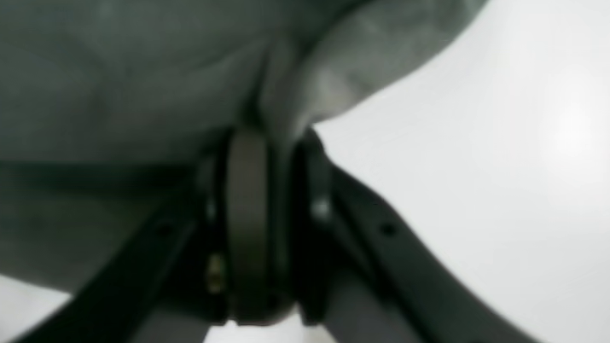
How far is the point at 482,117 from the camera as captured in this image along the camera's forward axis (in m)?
0.157

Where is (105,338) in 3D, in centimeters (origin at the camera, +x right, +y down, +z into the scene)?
(-2.6, 2.1, 5.8)

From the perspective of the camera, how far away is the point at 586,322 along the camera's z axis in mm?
160

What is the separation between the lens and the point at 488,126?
6.18 inches

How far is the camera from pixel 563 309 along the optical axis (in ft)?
0.526

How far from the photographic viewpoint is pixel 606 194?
0.511 feet

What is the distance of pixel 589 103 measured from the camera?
15.6 centimetres

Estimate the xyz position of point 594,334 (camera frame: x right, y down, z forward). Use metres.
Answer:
(0.096, 0.055, 0.161)

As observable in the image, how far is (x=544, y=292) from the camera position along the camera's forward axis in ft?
0.526

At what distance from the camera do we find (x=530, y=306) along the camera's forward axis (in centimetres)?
16.1

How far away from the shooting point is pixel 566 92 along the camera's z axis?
0.511 feet

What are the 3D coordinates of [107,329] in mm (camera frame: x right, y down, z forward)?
(-26, 21, 59)
